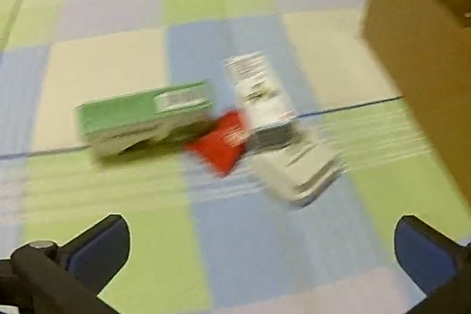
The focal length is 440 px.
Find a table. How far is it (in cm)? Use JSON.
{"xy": [36, 69], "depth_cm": 45.1}
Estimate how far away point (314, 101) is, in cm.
44.9
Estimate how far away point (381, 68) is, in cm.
49.2
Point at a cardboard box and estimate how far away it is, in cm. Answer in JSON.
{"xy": [464, 88], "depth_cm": 34.4}
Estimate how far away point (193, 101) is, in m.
0.36
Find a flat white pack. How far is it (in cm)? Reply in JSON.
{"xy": [301, 172], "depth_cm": 35.2}
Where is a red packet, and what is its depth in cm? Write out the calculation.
Pixel: (225, 143)
Opposite edges: (211, 129), (241, 158)
Apparent size = √((241 - 211)² + (158 - 129)²) = 42 px
Physical size ≈ 3.7 cm
Depth = focal length · physical size / apparent size = 440 · 3.7 / 42 = 38.8 cm
